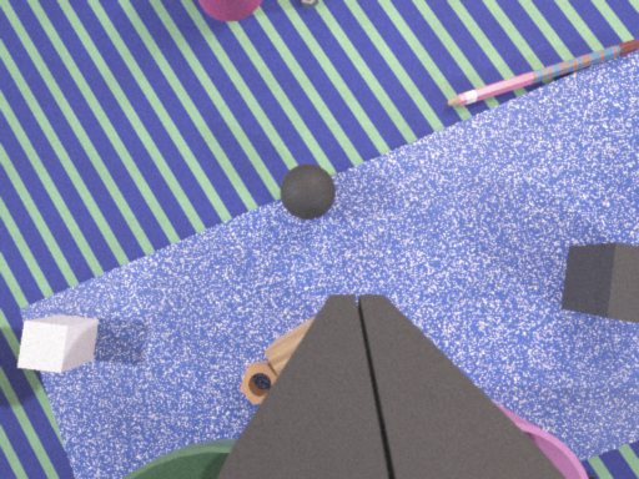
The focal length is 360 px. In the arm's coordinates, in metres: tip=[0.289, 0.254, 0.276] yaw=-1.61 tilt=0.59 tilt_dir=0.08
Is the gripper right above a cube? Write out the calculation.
Cube: at (603, 281)
Where the gripper would land: (347, 281)
Offset right in the image ~ 0.157 m
Offset up in the image ~ 0.003 m
Image right, in the arm's axes = (cos(yaw), sin(yaw)) = (cos(-1.61), sin(-1.61)) = (-0.039, -0.999)
Image up, in the arm's axes = (-sin(yaw), cos(yaw)) = (0.999, -0.039)
Move = offset right * image right + offset up * image up = 0.157 * (-0.039, -0.999) + 0.003 * (0.999, -0.039) = (-0.003, -0.157) m
New position = tip + move = (0.289, 0.254) + (-0.003, -0.157) = (0.286, 0.097) m
Distance to move = sqrt((-0.003)**2 + (-0.157)**2) = 0.157 m
Lined up (within 0.02 m)? 0.157 >= 0.02, so no
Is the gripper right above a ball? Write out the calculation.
Ball: at (307, 191)
Where the gripper would land: (347, 281)
Offset right in the image ~ -0.026 m
Offset up in the image ~ 0.062 m
Image right, in the arm's axes = (cos(yaw), sin(yaw)) = (cos(-1.61), sin(-1.61)) = (-0.039, -0.999)
Image up, in the arm's axes = (-sin(yaw), cos(yaw)) = (0.999, -0.039)
Move = offset right * image right + offset up * image up = -0.026 * (-0.039, -0.999) + 0.062 * (0.999, -0.039) = (0.063, 0.024) m
New position = tip + move = (0.289, 0.254) + (0.063, 0.024) = (0.352, 0.278) m
Distance to move = sqrt(0.063**2 + 0.024**2) = 0.067 m
Lined up (within 0.02 m)? 0.067 >= 0.02, so no
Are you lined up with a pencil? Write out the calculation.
Pencil: at (544, 72)
Where the gripper would land: (347, 281)
Offset right in the image ~ 0.144 m
Offset up in the image ~ 0.154 m
Image right, in the arm's axes = (cos(yaw), sin(yaw)) = (cos(-1.61), sin(-1.61)) = (-0.039, -0.999)
Image up, in the arm's axes = (-sin(yaw), cos(yaw)) = (0.999, -0.039)
Move = offset right * image right + offset up * image up = 0.144 * (-0.039, -0.999) + 0.154 * (0.999, -0.039) = (0.148, -0.150) m
New position = tip + move = (0.289, 0.254) + (0.148, -0.150) = (0.437, 0.104) m
Distance to move = sqrt(0.148**2 + (-0.150)**2) = 0.211 m
Lined up (within 0.02 m)? 0.211 >= 0.02, so no
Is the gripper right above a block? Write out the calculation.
Block: at (58, 343)
Where the gripper would land: (347, 281)
Offset right in the image ~ -0.202 m
Offset up in the image ~ -0.042 m
Image right, in the arm's axes = (cos(yaw), sin(yaw)) = (cos(-1.61), sin(-1.61)) = (-0.039, -0.999)
Image up, in the arm's axes = (-sin(yaw), cos(yaw)) = (0.999, -0.039)
Move = offset right * image right + offset up * image up = -0.202 * (-0.039, -0.999) + (-0.042) * (0.999, -0.039) = (-0.034, 0.203) m
New position = tip + move = (0.289, 0.254) + (-0.034, 0.203) = (0.255, 0.457) m
Distance to move = sqrt((-0.034)**2 + 0.203**2) = 0.206 m
Lined up (within 0.02 m)? 0.206 >= 0.02, so no
